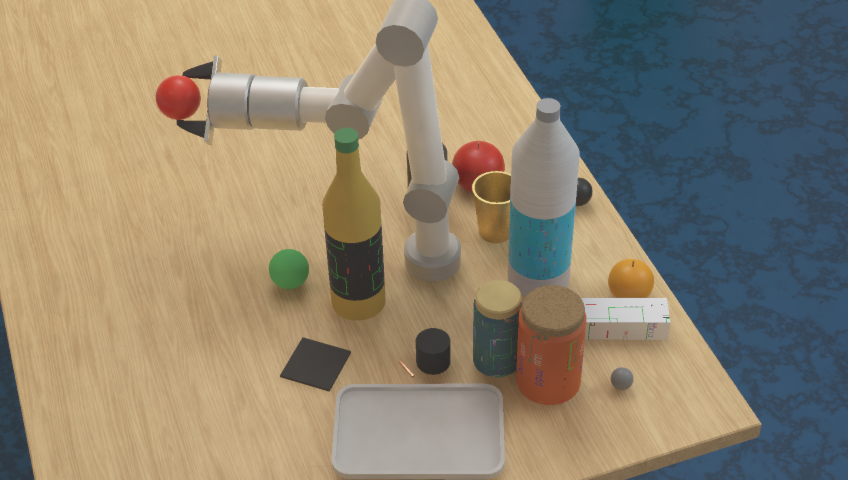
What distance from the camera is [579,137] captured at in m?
3.497

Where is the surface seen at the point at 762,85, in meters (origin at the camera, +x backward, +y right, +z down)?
(-3.636, 0.896, -0.409)

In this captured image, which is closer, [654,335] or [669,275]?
[654,335]

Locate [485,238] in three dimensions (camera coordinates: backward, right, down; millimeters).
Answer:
(-2000, 90, -2)

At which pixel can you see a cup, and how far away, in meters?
(493, 205), 1.934 meters

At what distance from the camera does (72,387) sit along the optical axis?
1820 millimetres

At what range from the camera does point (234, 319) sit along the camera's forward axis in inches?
74.88

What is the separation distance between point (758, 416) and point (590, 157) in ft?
2.855

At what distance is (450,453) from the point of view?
1.728m

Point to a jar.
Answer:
[550, 344]

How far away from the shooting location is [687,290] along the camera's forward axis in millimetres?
3108

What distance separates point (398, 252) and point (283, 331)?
8.54 inches

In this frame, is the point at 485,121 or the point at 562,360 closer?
the point at 562,360

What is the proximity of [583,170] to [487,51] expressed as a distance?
337 millimetres

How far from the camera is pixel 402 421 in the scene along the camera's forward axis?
1.765 meters

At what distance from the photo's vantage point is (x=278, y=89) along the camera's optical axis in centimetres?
182.7

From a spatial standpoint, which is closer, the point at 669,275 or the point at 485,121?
the point at 485,121

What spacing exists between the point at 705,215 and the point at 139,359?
1792 mm

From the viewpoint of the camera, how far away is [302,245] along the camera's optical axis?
200.4 cm
